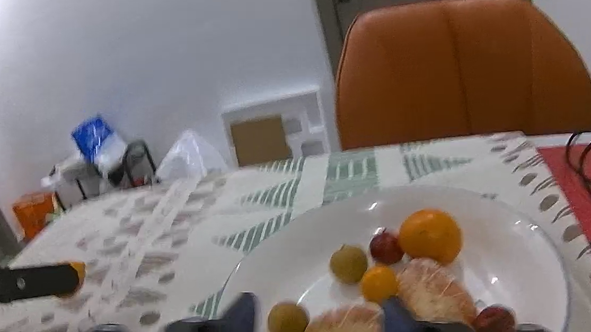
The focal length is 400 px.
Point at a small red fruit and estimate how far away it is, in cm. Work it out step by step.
Location: (386, 251)
Opposite edges: (376, 234), (395, 263)
Size in pixels = √((395 − 376)² + (263 − 234)²) = 35 px
Real size ≈ 2.5 cm
Distance = focal length × real size ÷ size in pixels = 400 × 2.5 ÷ 35 = 28.6 cm
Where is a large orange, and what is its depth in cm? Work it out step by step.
Location: (431, 234)
Opposite edges: (399, 228), (461, 241)
Size in pixels = √((461 − 399)² + (241 − 228)²) = 63 px
Real size ≈ 4.3 cm
Distance = focal length × real size ÷ size in pixels = 400 × 4.3 ÷ 63 = 27.3 cm
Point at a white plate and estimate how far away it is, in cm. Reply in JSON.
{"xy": [507, 263], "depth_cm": 22.9}
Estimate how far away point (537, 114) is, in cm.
62.2
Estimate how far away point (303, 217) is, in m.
0.30
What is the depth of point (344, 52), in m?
0.64
